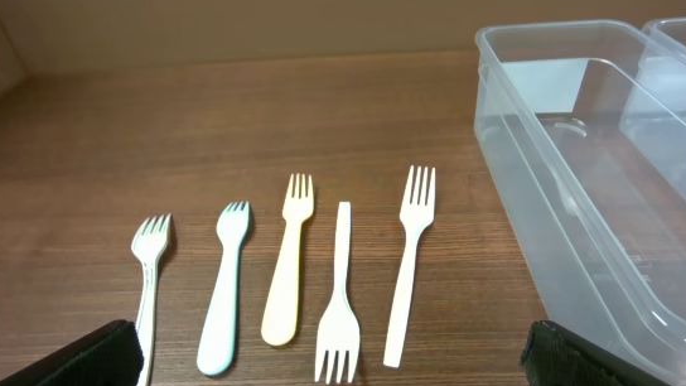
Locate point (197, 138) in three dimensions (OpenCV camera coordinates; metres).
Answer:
(-0.164, -0.062, 0.457)

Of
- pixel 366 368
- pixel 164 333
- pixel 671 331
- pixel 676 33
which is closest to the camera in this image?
pixel 671 331

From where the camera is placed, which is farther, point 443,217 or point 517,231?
point 443,217

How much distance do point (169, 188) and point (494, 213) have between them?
297 mm

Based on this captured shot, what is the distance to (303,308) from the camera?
0.279 metres

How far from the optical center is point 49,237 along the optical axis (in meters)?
0.349

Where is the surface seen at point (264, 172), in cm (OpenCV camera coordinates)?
(-7.7, -2.0, 39.9)

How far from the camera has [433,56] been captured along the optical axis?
0.579 meters

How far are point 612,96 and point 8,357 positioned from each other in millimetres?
537

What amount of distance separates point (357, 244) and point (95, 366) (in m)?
0.251

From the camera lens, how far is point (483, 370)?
0.786ft

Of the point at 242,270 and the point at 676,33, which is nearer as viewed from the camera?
the point at 242,270

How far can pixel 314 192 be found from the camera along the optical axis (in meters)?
0.372

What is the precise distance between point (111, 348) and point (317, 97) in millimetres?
451

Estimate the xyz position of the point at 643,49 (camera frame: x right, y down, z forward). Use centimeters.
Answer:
(25.2, -12.0, 34.5)

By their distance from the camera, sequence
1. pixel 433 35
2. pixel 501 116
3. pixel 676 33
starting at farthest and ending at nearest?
pixel 433 35, pixel 676 33, pixel 501 116

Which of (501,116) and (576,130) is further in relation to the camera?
(576,130)

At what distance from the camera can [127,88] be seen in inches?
22.43

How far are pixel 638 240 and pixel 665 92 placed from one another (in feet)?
0.413

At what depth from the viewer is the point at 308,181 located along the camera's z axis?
382 mm

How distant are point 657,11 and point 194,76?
637 mm

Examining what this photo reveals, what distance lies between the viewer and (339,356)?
0.249 meters

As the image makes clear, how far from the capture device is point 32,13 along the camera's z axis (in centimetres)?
57.3
